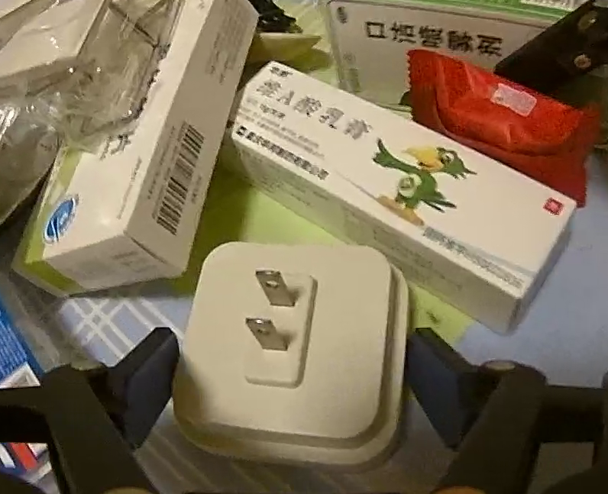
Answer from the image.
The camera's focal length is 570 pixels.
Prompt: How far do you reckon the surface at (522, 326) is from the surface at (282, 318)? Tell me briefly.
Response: 7.4 centimeters or so.

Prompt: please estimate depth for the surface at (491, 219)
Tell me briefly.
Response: The surface at (491, 219) sits about 14.5 centimeters away.

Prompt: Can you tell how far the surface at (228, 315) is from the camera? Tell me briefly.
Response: The camera is 14.6 centimeters from the surface at (228, 315).

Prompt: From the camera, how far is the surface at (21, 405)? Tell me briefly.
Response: Estimated at 9.0 centimeters.

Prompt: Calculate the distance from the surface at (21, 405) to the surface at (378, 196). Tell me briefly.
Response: They're about 10.5 centimeters apart.

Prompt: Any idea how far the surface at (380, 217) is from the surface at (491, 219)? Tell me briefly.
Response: They're about 3.0 centimeters apart.

